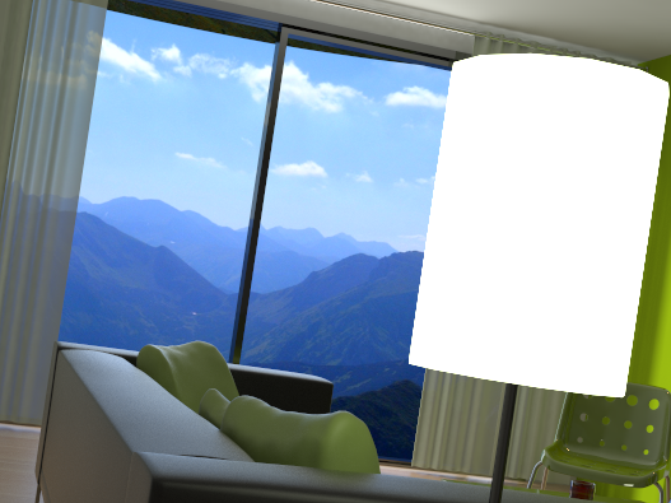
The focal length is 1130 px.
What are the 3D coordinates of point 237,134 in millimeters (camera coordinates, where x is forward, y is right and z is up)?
(12682, -1103, 1313)

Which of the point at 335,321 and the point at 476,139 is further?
the point at 335,321

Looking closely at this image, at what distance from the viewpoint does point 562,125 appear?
4.49 feet

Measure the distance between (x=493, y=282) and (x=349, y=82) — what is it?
11641 millimetres

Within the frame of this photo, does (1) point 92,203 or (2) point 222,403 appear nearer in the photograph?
(2) point 222,403

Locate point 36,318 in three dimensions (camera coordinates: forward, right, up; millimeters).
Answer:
(5901, -1586, -357)

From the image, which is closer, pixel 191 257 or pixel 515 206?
pixel 515 206

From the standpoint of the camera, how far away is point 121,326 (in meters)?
12.3

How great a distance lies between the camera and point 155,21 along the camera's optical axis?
489 inches

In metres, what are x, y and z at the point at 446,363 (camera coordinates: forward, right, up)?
(1.40, 0.14, -0.14)

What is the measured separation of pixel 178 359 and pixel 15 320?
96.4 inches

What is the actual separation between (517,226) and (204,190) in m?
11.4

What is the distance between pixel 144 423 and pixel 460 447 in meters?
4.68

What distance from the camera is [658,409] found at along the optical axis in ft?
15.8

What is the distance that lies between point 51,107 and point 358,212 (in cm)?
706

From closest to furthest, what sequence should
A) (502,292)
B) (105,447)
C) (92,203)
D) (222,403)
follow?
(502,292) → (105,447) → (222,403) → (92,203)

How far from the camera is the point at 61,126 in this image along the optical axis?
19.5 feet

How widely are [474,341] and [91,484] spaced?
4.08ft

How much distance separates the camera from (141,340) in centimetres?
1239

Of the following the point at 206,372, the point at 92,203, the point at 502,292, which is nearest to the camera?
the point at 502,292

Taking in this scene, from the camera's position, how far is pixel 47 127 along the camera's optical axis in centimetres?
595

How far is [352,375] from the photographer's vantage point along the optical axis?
41.7 ft

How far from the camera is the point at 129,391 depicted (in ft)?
8.82
